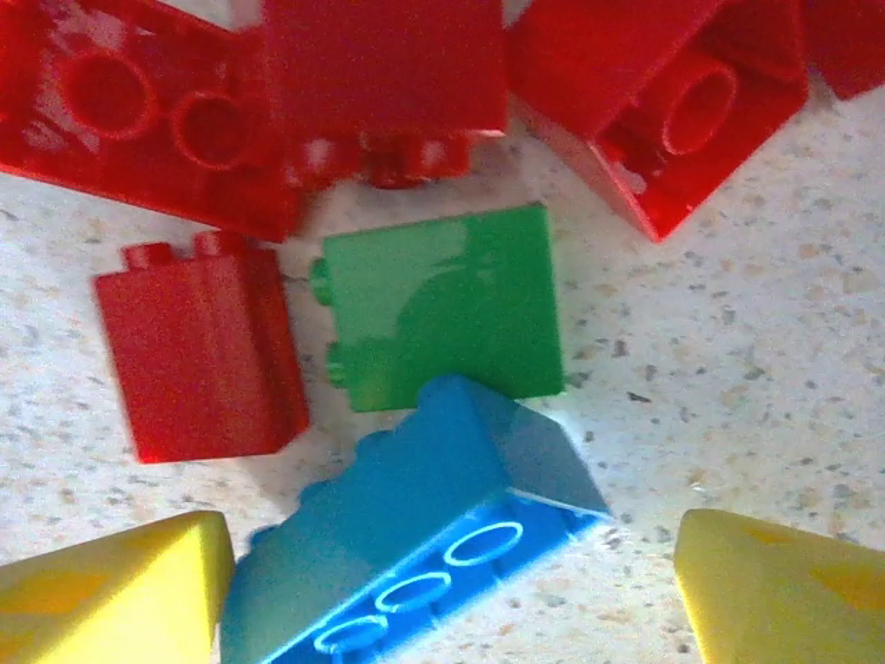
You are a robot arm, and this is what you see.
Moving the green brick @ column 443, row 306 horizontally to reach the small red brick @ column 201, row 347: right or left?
Left

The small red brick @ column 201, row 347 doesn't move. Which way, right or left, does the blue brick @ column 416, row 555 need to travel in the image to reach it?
Left

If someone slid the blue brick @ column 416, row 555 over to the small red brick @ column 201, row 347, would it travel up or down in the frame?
Up

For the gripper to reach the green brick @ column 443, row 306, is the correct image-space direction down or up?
Up

